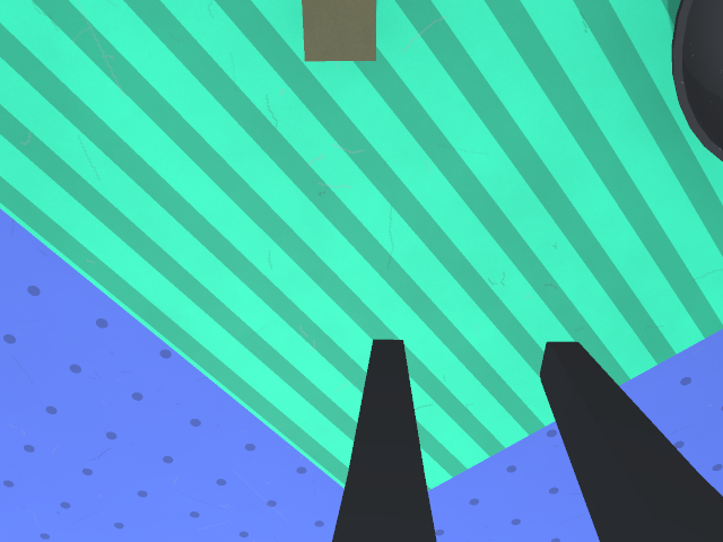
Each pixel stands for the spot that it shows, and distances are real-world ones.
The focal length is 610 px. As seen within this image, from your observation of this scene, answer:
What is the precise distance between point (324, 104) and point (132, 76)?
0.246ft

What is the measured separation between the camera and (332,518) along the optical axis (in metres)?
0.37

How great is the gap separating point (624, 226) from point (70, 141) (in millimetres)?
240

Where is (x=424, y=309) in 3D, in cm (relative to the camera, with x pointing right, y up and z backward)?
(3.0, -1.9, -29.6)

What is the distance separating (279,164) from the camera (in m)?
0.26

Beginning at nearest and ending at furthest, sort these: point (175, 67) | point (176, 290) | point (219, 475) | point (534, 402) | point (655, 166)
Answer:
point (175, 67)
point (655, 166)
point (176, 290)
point (534, 402)
point (219, 475)

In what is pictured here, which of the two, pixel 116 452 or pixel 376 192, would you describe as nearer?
pixel 376 192

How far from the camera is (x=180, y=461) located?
1.138 feet

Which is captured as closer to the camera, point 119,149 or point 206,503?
point 119,149

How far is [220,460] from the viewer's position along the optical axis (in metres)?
0.35

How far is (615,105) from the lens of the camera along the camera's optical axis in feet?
0.81

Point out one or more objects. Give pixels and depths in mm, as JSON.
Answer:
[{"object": "block", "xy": [339, 29], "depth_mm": 208}]

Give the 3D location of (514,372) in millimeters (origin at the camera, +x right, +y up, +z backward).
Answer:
(79, -52, -317)

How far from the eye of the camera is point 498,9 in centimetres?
22.9

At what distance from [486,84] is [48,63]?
17.0cm

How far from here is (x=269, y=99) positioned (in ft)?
0.80

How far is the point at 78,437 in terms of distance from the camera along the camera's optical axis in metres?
0.34

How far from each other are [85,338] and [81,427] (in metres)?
0.06
